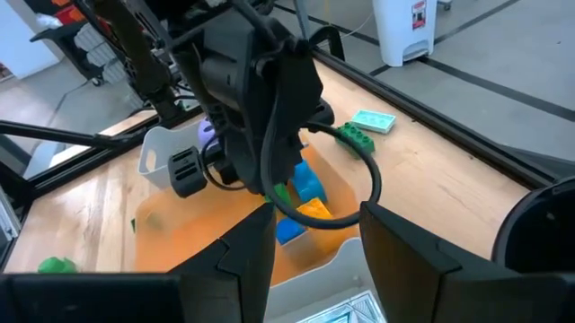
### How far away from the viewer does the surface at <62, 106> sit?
3487 mm

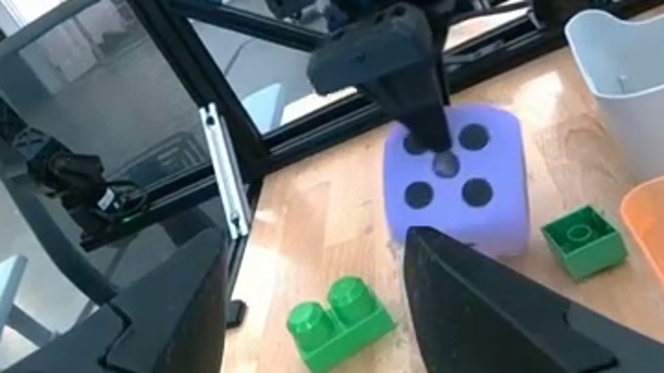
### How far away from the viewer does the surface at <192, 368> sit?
74 mm

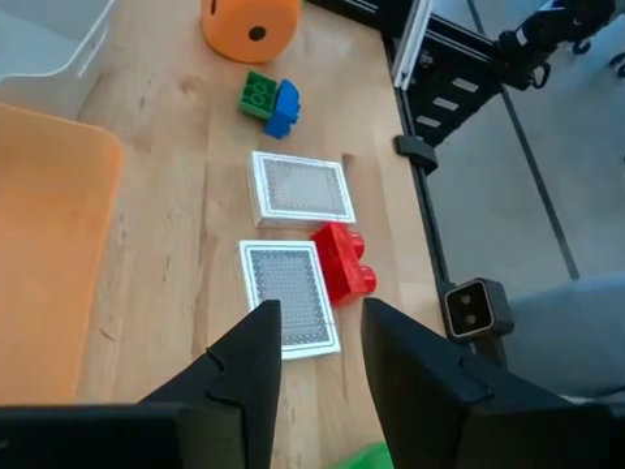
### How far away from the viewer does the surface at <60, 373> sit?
235 mm

